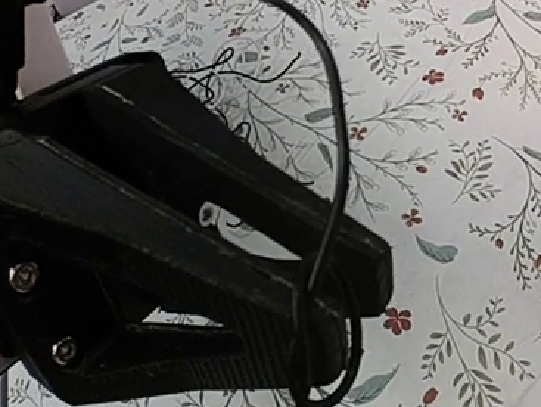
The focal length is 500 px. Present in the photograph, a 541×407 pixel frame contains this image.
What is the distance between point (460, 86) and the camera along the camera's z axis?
356 mm

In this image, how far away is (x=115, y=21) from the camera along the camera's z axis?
57.9 centimetres

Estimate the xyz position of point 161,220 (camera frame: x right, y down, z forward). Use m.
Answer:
(-0.018, 0.003, 0.082)

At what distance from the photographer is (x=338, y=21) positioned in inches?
17.50

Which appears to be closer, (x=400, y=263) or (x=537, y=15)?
(x=400, y=263)

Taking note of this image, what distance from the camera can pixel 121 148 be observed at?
0.11 m

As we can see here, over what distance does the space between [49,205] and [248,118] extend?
32.6cm

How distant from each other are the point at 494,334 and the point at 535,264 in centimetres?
4.9

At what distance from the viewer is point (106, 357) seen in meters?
0.11

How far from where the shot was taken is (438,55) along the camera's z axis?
38.1 cm

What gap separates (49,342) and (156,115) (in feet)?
0.18

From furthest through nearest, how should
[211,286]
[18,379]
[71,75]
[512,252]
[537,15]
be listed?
[537,15] > [18,379] > [512,252] > [71,75] > [211,286]

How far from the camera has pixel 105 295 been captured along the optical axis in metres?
0.11

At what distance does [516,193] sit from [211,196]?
25.5cm

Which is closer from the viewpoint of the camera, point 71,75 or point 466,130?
point 71,75

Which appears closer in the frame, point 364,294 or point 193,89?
point 364,294

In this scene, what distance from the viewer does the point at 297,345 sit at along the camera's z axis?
0.256ft

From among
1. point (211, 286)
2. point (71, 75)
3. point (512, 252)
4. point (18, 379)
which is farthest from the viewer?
point (18, 379)

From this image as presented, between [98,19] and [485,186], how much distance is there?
0.52 metres

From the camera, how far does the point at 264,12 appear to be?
488mm

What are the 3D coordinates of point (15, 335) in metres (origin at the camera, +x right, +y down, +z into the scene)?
(-0.058, 0.030, 0.102)

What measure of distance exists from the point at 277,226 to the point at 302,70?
348mm

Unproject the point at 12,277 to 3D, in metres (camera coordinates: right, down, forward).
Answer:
(-0.053, 0.016, 0.094)
